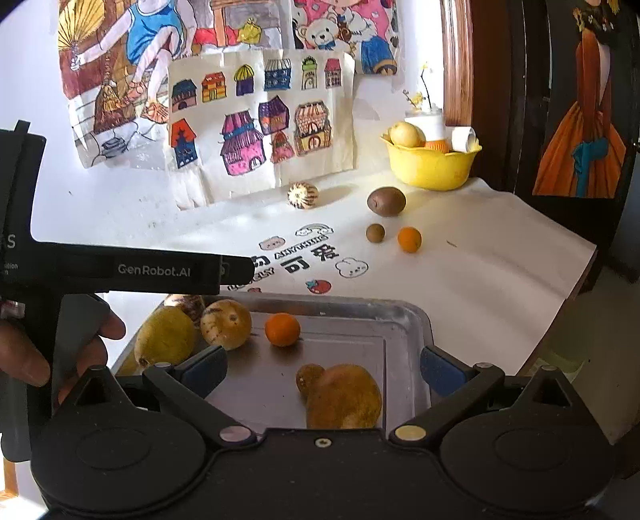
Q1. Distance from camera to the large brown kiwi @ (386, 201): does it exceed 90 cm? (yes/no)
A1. no

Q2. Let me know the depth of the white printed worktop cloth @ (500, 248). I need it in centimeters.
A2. 39.4 cm

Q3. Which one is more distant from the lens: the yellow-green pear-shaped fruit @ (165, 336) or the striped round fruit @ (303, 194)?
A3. the striped round fruit

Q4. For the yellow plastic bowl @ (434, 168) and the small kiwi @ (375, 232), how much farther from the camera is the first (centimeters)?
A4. 8.4 cm

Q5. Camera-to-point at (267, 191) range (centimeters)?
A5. 53.9 cm

